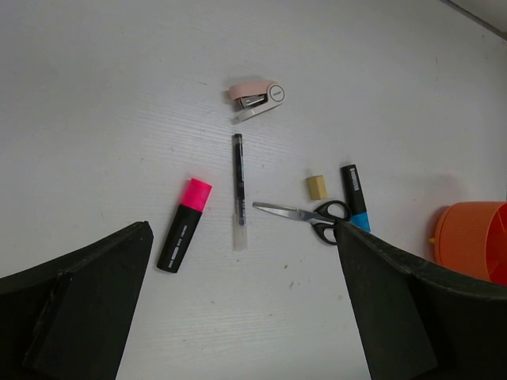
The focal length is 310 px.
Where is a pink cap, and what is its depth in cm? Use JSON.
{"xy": [196, 194], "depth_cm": 34.2}
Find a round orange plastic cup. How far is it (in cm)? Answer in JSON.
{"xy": [470, 235], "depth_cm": 47.2}
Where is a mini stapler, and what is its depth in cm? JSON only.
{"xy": [256, 96], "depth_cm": 37.2}
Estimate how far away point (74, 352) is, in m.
0.087
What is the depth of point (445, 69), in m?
0.578
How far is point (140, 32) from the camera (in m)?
0.331
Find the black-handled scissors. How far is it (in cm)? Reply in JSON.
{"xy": [322, 221], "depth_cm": 43.5}
